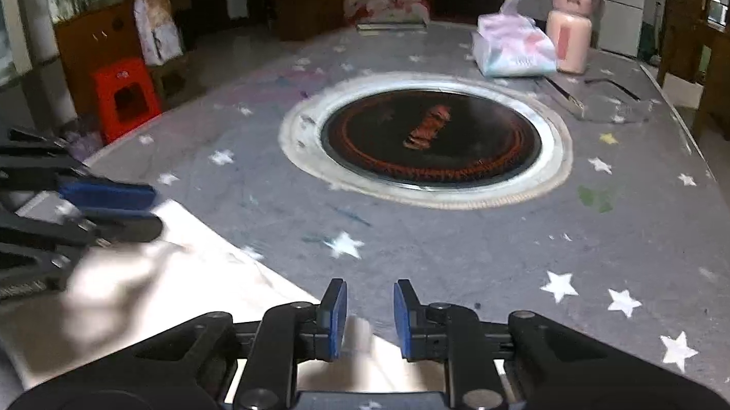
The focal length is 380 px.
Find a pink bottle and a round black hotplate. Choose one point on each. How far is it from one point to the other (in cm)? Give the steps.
Pink bottle: at (567, 25), depth ~ 52.3 cm
Round black hotplate: at (405, 136), depth ~ 39.3 cm
Difference across the image ~ 36.5 cm
Depth difference = 52.3 - 39.3 = 13.0 cm
Straight-line distance = sqrt(difference across the image**2 + depth difference**2) = sqrt(36.5**2 + 13.0**2) = 38.7 cm
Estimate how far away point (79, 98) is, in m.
1.562
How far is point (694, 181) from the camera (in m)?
0.303
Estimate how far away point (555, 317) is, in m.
0.197
